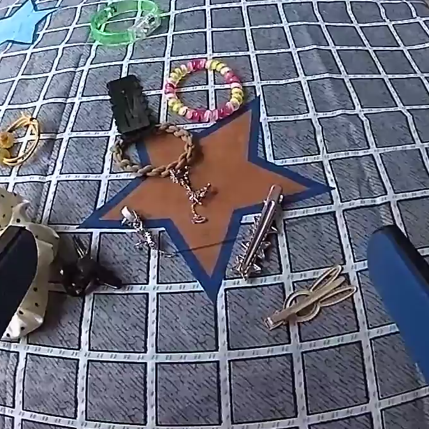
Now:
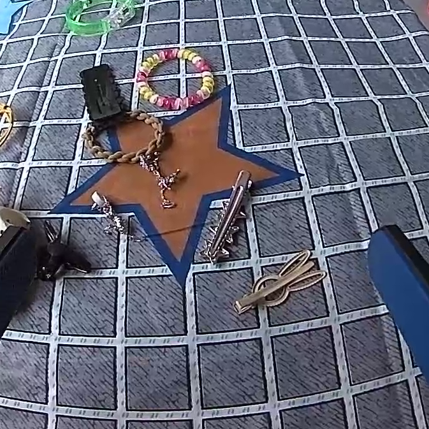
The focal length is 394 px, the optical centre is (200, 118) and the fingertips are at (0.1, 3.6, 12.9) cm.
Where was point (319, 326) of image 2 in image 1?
[349, 341]
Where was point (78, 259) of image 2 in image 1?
[108, 275]
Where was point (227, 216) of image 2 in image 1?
[259, 231]
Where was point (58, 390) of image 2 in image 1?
[87, 405]
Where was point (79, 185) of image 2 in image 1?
[109, 199]
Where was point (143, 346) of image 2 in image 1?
[174, 362]
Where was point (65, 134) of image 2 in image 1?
[93, 146]
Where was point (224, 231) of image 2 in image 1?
[256, 246]
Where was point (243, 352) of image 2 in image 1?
[274, 368]
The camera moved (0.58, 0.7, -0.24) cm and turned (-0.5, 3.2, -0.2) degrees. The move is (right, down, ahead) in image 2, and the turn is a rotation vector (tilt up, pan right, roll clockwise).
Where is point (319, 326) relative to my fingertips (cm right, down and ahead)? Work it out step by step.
Same point in image 1: (349, 341)
Lens distortion: too large to triangulate
Depth: about 18.6 cm
Right of the camera: about 6.5 cm
Down from the camera: about 11.3 cm
Offset = (right, down, depth) - fingertips = (6.5, 11.3, 18.6) - (0.1, 3.6, 12.9) = (6.4, 7.7, 5.7) cm
Would closing now pinch that exact spot? no
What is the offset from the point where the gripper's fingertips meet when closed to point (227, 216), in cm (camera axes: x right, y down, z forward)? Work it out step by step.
Same point in image 1: (259, 231)
Lens distortion: too large to triangulate
Depth: about 23.1 cm
Right of the camera: about 1.6 cm
Down from the camera: about 5.9 cm
Offset = (right, down, depth) - fingertips = (1.6, 5.9, 23.1) - (0.1, 3.6, 12.9) = (1.5, 2.3, 10.2) cm
Would closing now pinch that exact spot? no
